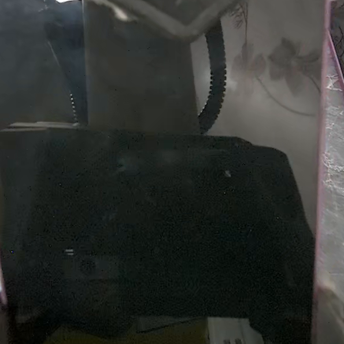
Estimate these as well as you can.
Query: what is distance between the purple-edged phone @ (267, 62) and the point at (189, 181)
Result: 29 mm
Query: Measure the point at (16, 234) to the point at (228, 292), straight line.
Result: 48 mm
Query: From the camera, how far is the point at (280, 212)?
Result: 89 mm
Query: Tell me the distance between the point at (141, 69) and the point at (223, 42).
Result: 18 mm
